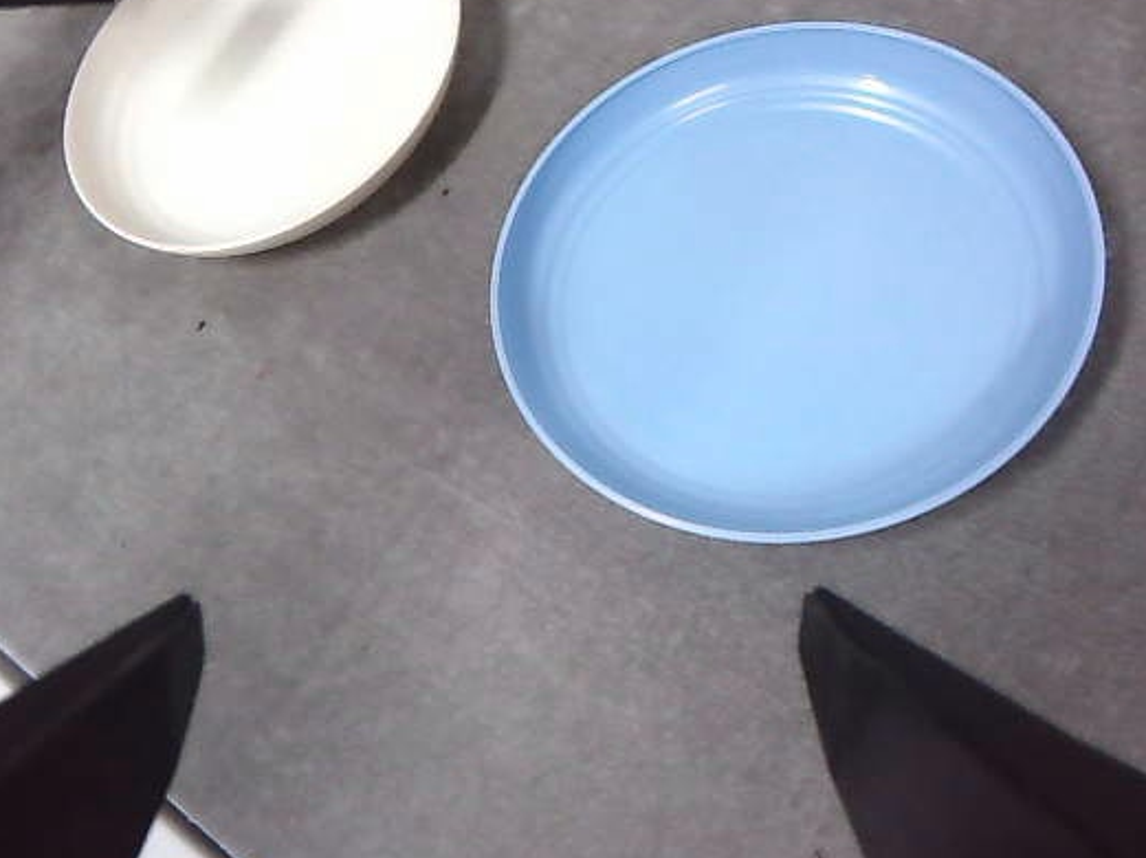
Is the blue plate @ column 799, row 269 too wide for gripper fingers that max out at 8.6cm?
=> Yes.
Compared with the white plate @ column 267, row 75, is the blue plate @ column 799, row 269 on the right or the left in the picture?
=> Right.
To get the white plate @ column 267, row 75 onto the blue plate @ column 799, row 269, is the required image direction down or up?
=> Down.
